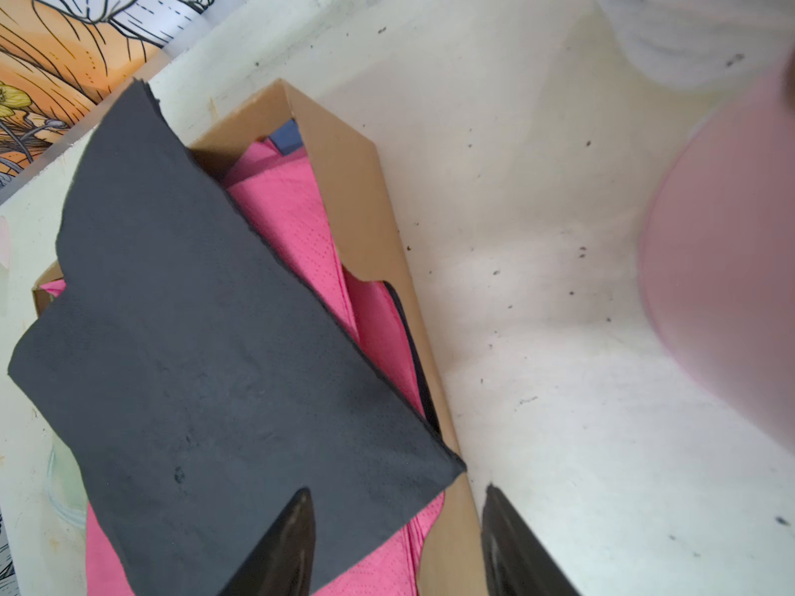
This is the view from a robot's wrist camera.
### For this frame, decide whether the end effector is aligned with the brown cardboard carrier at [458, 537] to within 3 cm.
nope

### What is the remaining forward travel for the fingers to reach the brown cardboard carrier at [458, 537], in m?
0.023

